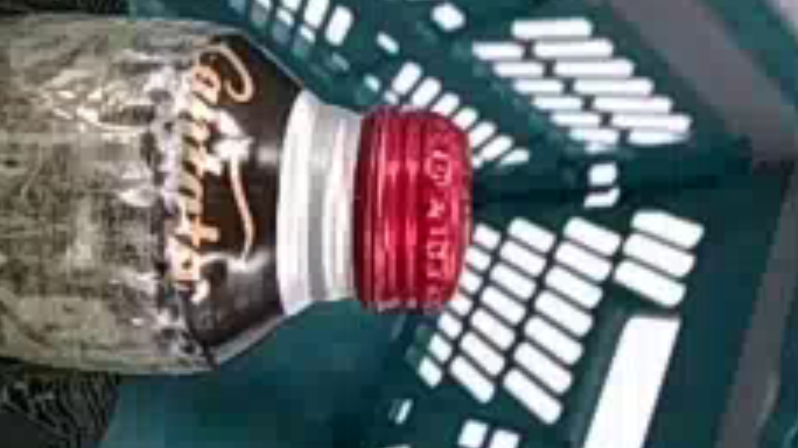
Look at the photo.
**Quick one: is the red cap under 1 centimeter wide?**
no

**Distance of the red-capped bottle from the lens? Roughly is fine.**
14 centimeters

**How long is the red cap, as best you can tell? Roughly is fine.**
4 centimeters

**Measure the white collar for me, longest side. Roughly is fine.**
4 centimeters

